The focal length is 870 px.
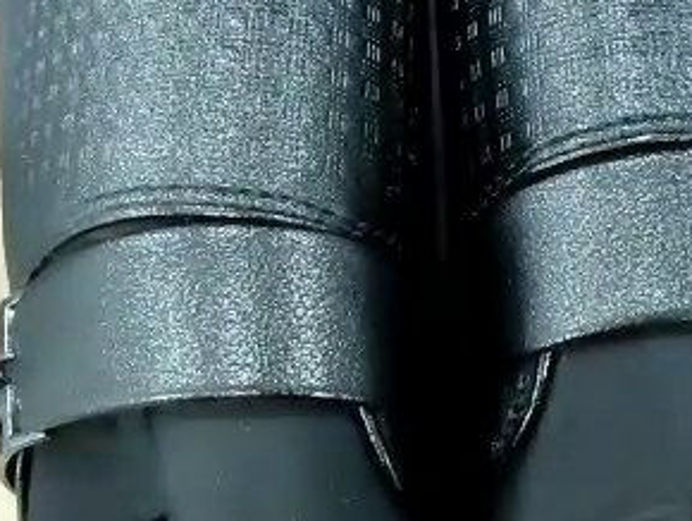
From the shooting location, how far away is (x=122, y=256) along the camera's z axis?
10.7 centimetres

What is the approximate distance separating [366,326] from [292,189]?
19 millimetres

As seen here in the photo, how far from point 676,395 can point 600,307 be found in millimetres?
14

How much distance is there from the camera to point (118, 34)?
110mm

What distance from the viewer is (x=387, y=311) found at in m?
0.112

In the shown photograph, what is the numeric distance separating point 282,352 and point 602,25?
58mm

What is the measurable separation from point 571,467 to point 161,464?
50mm

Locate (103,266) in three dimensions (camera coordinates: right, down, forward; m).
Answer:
(-0.031, 0.001, 0.108)

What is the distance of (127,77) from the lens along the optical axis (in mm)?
109

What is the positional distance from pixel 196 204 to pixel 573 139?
4.8 cm

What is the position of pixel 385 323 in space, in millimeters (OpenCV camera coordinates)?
(5, 8, 111)

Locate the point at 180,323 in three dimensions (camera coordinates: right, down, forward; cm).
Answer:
(-2.0, 0.8, 10.3)

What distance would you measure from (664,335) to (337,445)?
0.042 metres

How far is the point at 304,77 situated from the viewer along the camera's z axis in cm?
11.0

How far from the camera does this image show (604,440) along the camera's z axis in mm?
99

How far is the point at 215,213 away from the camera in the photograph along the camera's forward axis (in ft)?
0.347

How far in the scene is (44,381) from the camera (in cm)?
11.1

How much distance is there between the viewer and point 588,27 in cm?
10.6
